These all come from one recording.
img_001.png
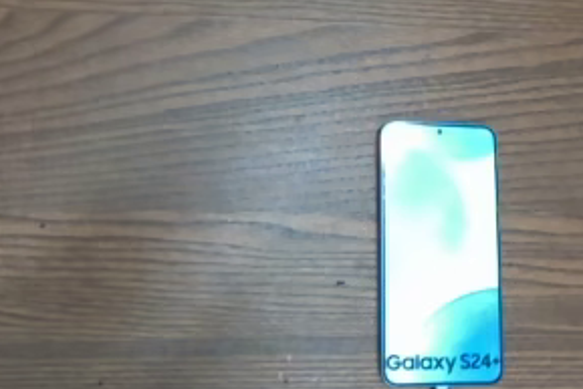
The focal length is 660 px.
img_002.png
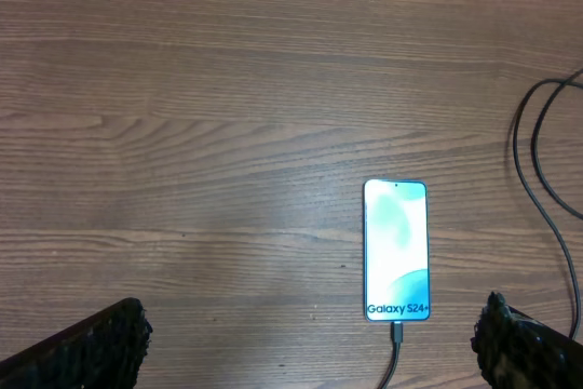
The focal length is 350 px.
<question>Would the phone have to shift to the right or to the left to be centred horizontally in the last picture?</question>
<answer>left</answer>
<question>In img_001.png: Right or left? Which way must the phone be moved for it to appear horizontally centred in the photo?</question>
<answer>left</answer>
